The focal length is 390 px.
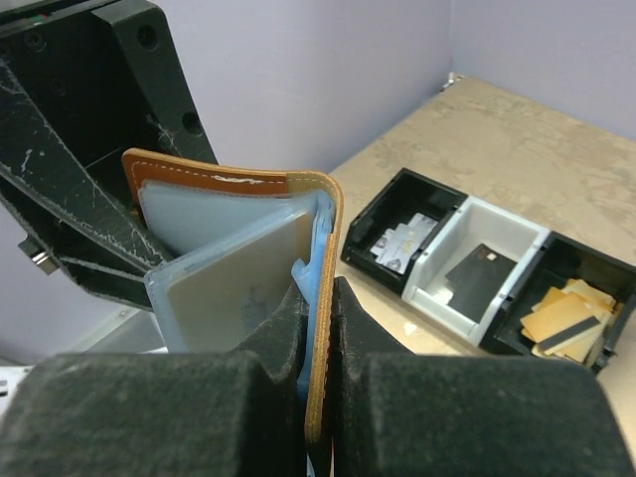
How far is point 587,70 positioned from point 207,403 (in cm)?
84.9

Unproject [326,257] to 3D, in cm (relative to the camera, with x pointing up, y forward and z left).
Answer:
(-0.4, 10.9, -0.1)

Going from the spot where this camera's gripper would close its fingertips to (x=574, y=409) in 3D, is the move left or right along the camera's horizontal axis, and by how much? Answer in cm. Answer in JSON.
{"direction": "right", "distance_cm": 2.2}

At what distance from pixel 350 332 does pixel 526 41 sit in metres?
0.836

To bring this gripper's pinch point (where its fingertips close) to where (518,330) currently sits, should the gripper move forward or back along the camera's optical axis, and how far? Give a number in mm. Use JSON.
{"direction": "forward", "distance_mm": 371}

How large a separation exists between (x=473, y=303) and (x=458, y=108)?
459mm

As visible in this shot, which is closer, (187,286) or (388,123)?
(187,286)

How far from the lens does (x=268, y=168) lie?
72.9 centimetres

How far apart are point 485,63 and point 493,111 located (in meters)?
0.119

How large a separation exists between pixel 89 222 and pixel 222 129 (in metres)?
0.536

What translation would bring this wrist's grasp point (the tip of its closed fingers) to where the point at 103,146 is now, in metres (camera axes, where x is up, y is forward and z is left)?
(0.055, 0.007, 0.088)

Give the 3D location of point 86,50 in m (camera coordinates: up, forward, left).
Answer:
(0.067, 0.133, 0.082)

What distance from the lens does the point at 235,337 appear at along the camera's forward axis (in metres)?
0.139

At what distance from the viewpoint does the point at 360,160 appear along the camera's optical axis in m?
0.791

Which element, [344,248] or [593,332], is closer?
[593,332]

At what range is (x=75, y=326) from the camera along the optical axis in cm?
66.1

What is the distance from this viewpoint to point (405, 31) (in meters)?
0.755

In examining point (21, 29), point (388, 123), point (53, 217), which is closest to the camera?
point (21, 29)

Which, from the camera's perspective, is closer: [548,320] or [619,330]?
[619,330]

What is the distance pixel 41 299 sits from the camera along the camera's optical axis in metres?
0.599

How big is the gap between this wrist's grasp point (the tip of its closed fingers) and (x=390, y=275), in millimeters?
442

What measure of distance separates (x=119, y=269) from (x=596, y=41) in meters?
0.791

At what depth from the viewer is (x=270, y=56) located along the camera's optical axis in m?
0.612

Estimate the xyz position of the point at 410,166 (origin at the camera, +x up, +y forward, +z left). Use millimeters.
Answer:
(149, 751, -166)

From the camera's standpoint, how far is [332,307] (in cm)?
10.9

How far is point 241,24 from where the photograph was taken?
55.7 cm

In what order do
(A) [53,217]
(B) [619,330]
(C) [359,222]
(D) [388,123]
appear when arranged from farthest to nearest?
(D) [388,123] > (C) [359,222] > (B) [619,330] > (A) [53,217]
